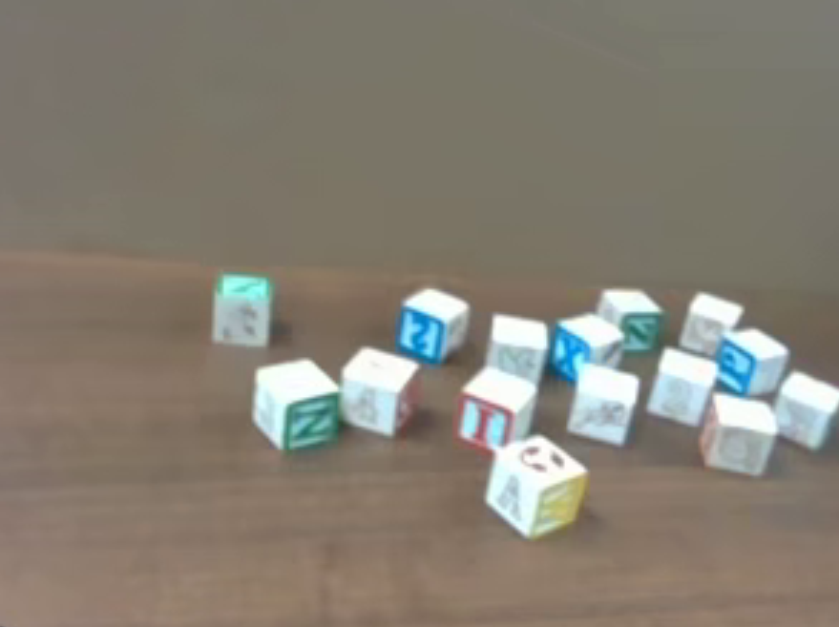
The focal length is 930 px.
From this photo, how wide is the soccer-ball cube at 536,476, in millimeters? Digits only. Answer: 45
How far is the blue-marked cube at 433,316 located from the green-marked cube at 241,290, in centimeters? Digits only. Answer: 10.6
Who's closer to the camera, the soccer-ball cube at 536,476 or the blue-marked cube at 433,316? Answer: soccer-ball cube
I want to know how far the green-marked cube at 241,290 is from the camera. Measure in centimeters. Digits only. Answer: 50.8
